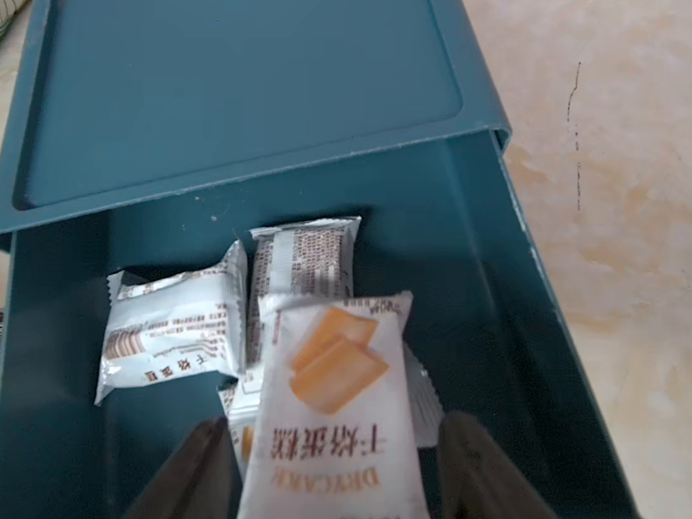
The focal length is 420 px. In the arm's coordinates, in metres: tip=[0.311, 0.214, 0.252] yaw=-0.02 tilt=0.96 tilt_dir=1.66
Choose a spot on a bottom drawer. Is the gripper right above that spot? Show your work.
Bottom drawer: pixel (445, 239)
Going straight down, the gripper lands at: (339, 451)
Gap right in the image: about 0.042 m
Gap up in the image: about 0.083 m
Image right, in the arm's axes = (cos(yaw), sin(yaw)) = (cos(-0.02), sin(-0.02)) = (1.000, -0.020)
Image up, in the arm's axes = (-sin(yaw), cos(yaw)) = (0.020, 1.000)
Move = gap right * image right + gap up * image up = 0.042 * (1.000, -0.020) + 0.083 * (0.020, 1.000) = (0.044, 0.082) m
New position = tip + move = (0.311, 0.214) + (0.044, 0.082) = (0.355, 0.296) m
Distance to move = sqrt(0.044^2 + 0.082^2) = 0.093 m
Lined up (within 0.02 m)? 0.093 >= 0.02, so no
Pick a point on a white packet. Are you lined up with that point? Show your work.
White packet: pixel (175, 327)
Going straight down, the gripper lands at: (339, 451)
Gap right in the image: about -0.070 m
Gap up in the image: about 0.041 m
Image right, in the arm's axes = (cos(yaw), sin(yaw)) = (cos(-0.02), sin(-0.02)) = (1.000, -0.020)
Image up, in the arm's axes = (-sin(yaw), cos(yaw)) = (0.020, 1.000)
Move = gap right * image right + gap up * image up = -0.070 * (1.000, -0.020) + 0.041 * (0.020, 1.000) = (-0.069, 0.042) m
New position = tip + move = (0.311, 0.214) + (-0.069, 0.042) = (0.242, 0.256) m
Distance to move = sqrt((-0.069)^2 + 0.042^2) = 0.081 m
Lined up (within 0.02 m)? 0.081 >= 0.02, so no
